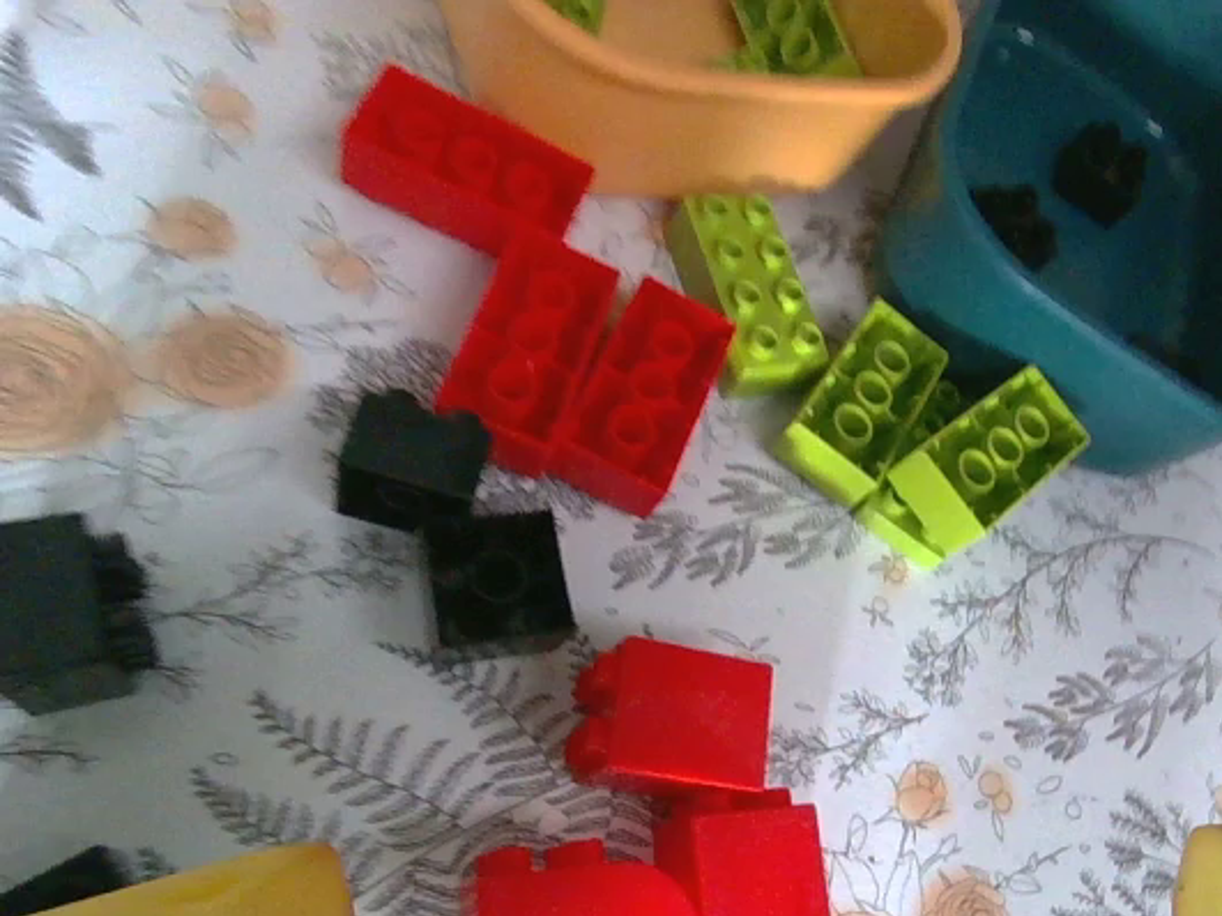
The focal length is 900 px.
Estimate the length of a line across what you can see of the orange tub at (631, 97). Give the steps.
Real size: about 13.8 cm
Opposite edges: (475, 97), (930, 97)
Size in the image = 930 - 475 = 455 px
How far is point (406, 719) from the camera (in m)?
0.214
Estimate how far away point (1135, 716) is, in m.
0.308
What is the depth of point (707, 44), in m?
0.333
